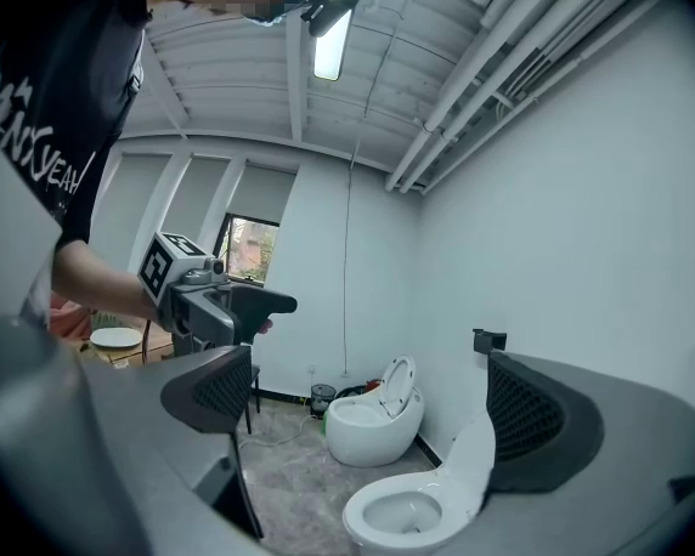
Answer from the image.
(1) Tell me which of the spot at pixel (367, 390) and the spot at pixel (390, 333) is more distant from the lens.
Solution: the spot at pixel (390, 333)
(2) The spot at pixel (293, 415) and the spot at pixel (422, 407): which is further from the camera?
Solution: the spot at pixel (293, 415)
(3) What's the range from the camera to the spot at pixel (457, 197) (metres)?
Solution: 1.44 m
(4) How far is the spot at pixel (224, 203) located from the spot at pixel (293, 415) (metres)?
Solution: 2.33 m
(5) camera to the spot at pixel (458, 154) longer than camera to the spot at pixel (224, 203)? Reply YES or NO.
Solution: NO
